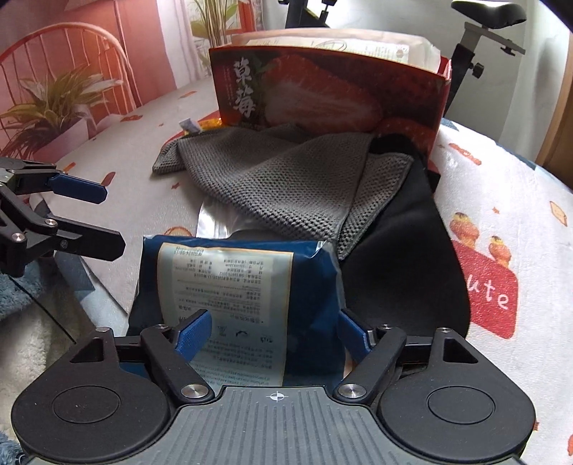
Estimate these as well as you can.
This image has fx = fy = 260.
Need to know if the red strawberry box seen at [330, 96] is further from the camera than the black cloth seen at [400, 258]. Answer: Yes
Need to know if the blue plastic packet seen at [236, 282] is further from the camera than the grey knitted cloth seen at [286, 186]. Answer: No
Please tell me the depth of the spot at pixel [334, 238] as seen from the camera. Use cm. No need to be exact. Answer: Around 19 centimetres.
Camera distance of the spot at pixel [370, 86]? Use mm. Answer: 222 millimetres or so.
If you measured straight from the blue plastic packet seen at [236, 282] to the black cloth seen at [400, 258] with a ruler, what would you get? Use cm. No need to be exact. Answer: The distance is about 12 centimetres.
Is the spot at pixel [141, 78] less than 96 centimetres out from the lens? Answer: Yes
